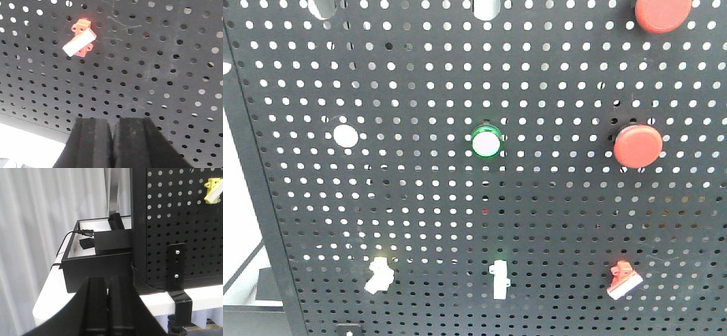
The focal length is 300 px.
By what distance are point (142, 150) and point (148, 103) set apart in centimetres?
24.2

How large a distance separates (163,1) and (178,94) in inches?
3.93

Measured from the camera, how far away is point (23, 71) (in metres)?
0.361

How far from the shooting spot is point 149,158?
0.085 meters

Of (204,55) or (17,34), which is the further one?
(17,34)

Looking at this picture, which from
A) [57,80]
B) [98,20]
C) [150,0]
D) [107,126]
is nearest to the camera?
[107,126]

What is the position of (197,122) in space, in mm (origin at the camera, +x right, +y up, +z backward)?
(91, -41, -322)

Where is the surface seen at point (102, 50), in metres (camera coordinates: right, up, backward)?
(-0.009, 0.034, -0.307)

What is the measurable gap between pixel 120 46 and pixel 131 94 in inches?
2.32

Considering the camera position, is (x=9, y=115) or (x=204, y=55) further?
(x=9, y=115)

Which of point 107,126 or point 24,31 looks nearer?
point 107,126

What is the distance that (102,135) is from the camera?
0.324ft

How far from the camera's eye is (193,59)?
28.5 centimetres

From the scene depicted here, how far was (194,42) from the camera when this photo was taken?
27.0 centimetres

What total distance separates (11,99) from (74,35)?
0.471 ft

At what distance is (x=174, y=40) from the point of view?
0.905 ft

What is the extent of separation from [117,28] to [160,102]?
0.093 m

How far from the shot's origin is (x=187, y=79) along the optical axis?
295mm

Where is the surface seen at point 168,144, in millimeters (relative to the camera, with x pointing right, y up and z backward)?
(17, -18, -93)

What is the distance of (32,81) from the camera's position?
0.371 m

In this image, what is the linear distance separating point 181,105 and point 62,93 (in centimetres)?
14.1

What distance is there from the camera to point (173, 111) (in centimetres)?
32.2

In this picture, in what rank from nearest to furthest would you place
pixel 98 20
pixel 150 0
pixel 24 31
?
pixel 150 0 → pixel 98 20 → pixel 24 31
